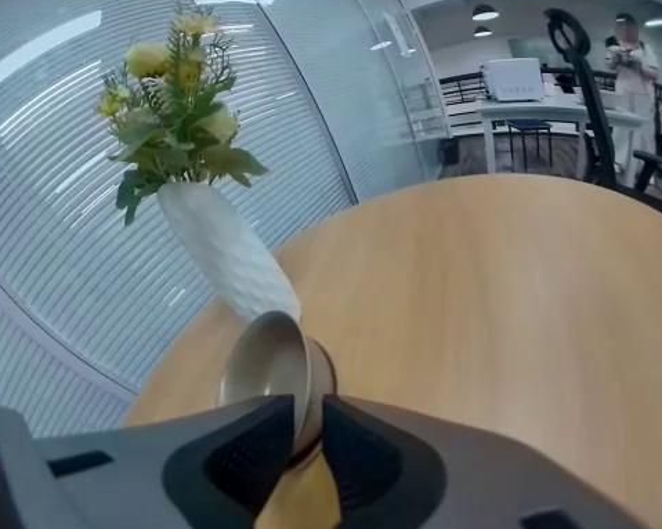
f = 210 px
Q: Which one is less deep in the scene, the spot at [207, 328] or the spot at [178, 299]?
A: the spot at [207, 328]
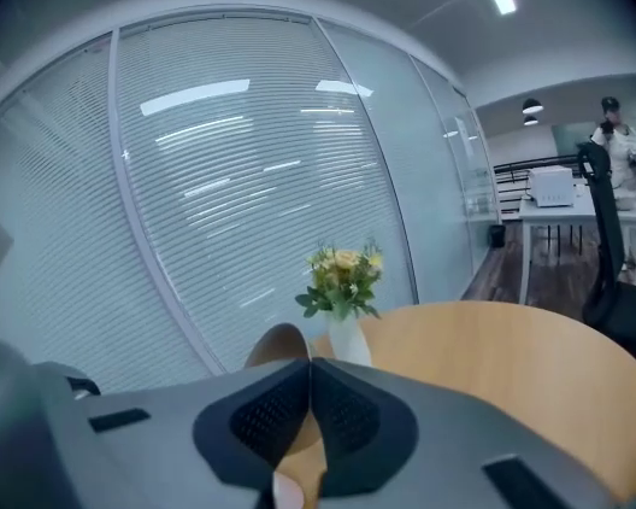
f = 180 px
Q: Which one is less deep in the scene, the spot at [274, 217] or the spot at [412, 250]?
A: the spot at [274, 217]
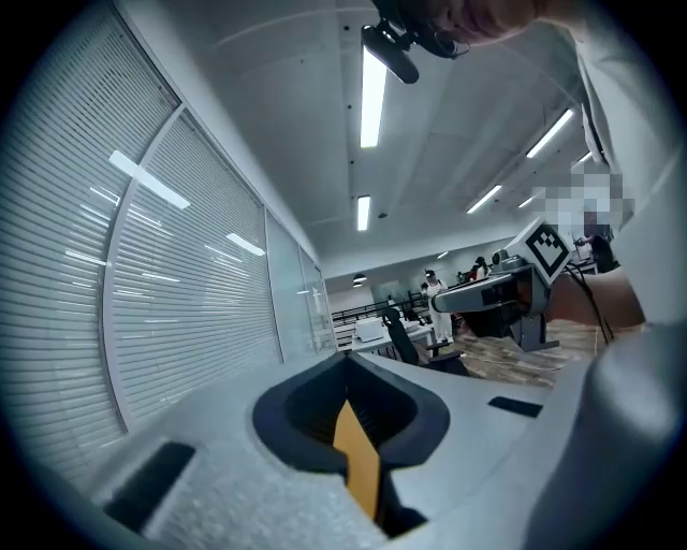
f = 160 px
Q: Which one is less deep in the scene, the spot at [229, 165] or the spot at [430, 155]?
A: the spot at [229, 165]
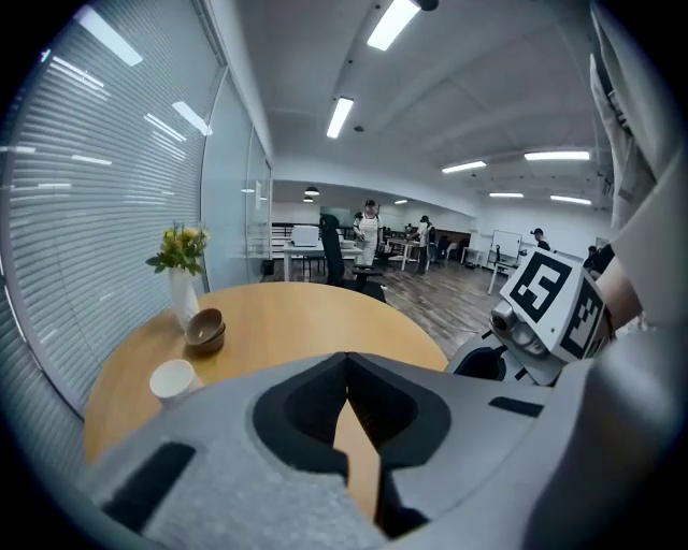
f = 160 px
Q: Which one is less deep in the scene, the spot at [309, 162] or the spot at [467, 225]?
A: the spot at [309, 162]
